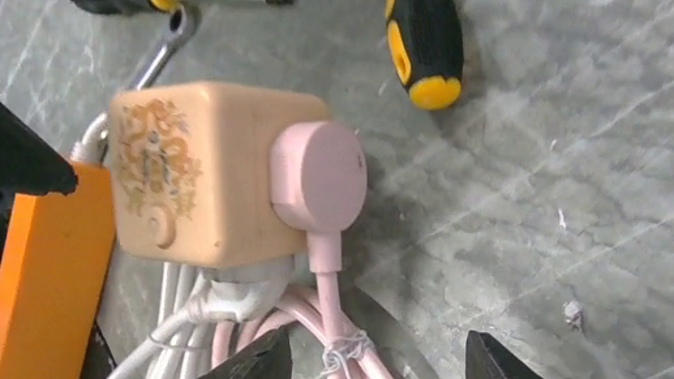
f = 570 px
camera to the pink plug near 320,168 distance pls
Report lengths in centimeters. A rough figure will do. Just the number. 18
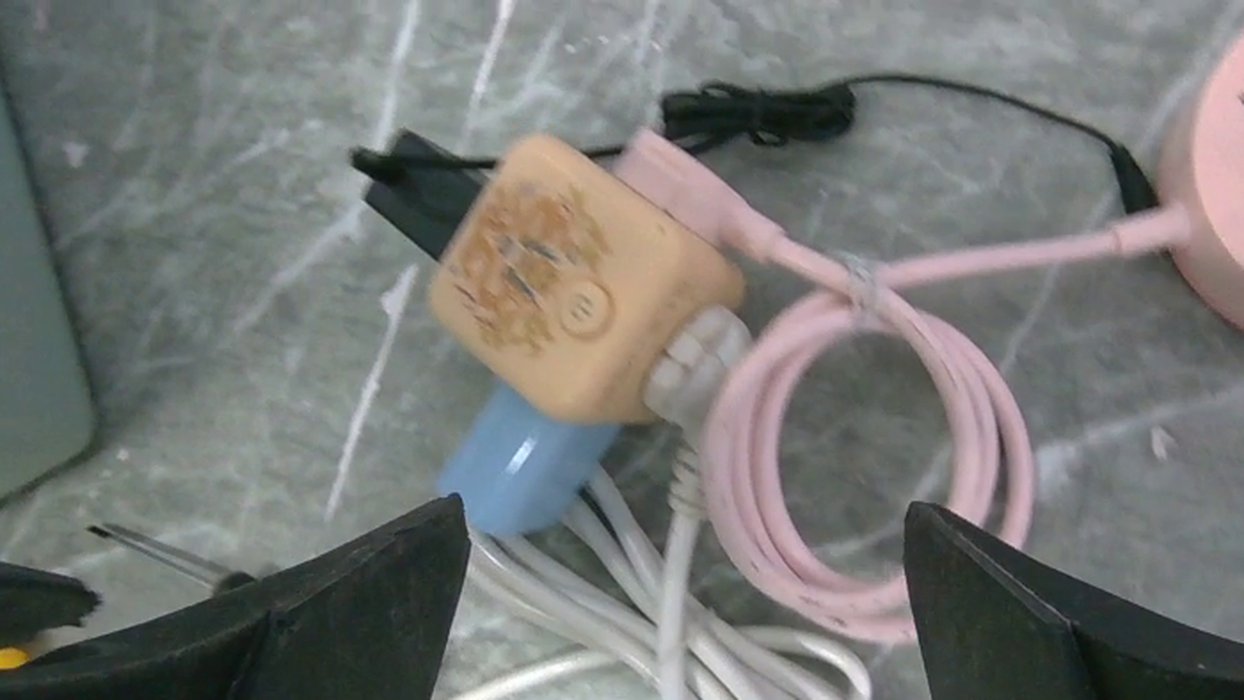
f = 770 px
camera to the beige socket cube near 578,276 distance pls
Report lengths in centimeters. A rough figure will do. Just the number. 18
